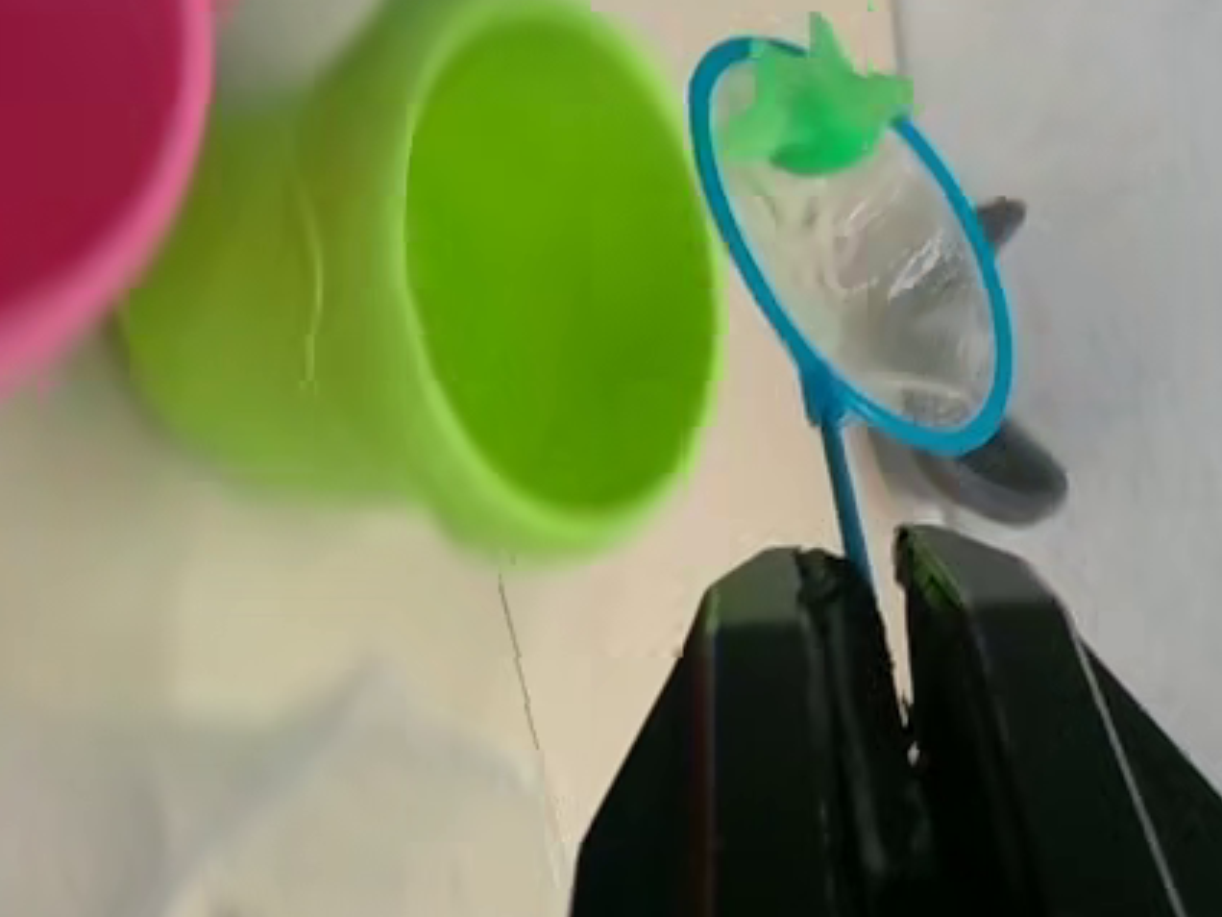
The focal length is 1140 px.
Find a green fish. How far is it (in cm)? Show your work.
Location: (822, 113)
Edge pixels: (750, 66), (867, 155)
Apparent span = sqrt((867 - 750)**2 + (155 - 66)**2) = 147 px
Actual span ~ 2.5 cm
Distance from the camera = focal length * actual span / apparent span = 1140 * 2.5 / 147 = 19.4 cm
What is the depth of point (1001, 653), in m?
0.069
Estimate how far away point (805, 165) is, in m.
0.193
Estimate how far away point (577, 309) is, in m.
0.263
